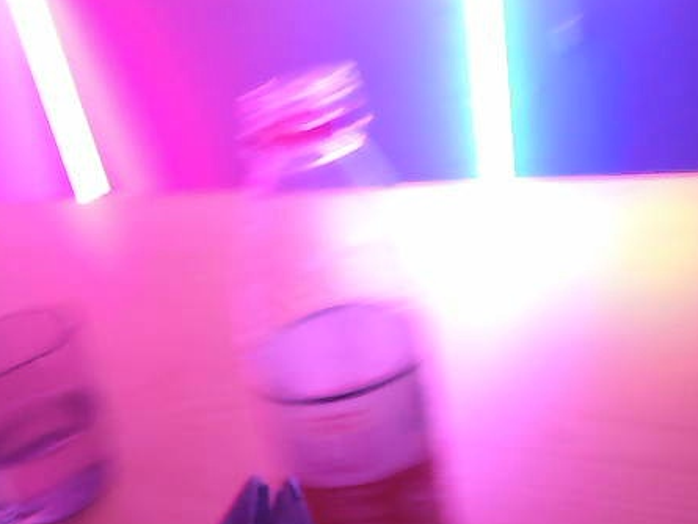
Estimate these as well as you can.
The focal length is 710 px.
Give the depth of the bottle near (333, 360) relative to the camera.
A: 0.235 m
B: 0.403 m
A
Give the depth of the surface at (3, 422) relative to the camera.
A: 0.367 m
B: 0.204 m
A
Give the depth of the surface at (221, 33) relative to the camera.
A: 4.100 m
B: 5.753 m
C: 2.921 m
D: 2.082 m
D
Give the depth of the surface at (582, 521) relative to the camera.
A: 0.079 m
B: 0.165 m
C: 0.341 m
C
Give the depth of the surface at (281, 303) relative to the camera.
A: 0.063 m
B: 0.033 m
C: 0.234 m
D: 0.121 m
C
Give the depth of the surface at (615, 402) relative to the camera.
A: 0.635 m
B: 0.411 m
B
